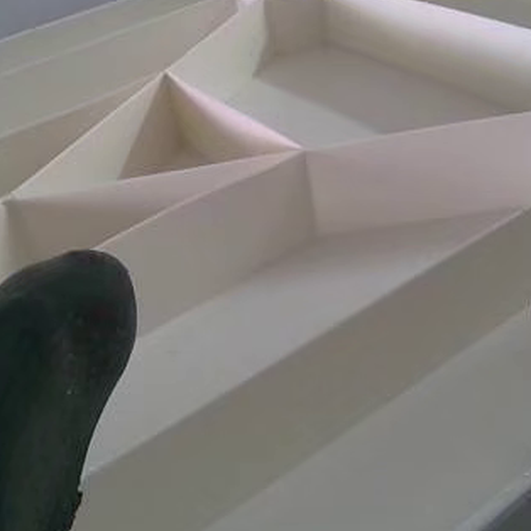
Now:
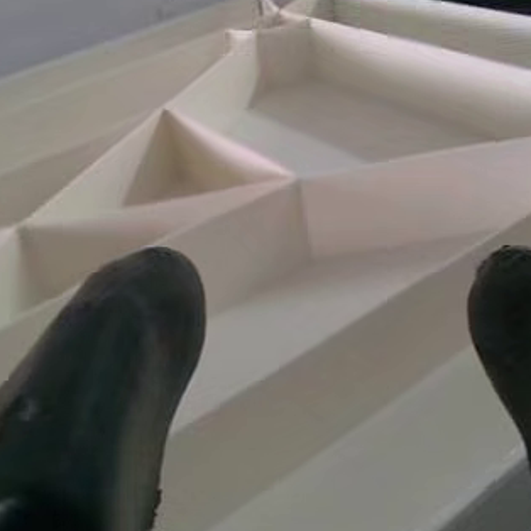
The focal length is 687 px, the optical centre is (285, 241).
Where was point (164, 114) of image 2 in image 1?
[165, 79]
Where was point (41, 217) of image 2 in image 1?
[30, 189]
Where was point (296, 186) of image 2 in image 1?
[302, 160]
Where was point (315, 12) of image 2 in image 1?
out of view
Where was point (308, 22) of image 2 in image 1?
out of view
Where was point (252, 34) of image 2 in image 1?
out of view
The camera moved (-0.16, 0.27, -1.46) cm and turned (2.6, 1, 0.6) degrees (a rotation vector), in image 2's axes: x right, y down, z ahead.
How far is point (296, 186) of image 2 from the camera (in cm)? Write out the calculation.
Match in image 1: (302, 160)
Lens distortion: small
Corrected for the turn = (302, 160) rotated by (-2.6, -1, -0.6) degrees = (289, 191)
Shift in x = 289 - 296 = -7 px, too small to triangulate
Depth: about 22.2 cm
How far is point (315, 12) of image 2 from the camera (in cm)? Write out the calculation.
Match in image 1: out of view, so can't triangulate
Depth: about 41.2 cm
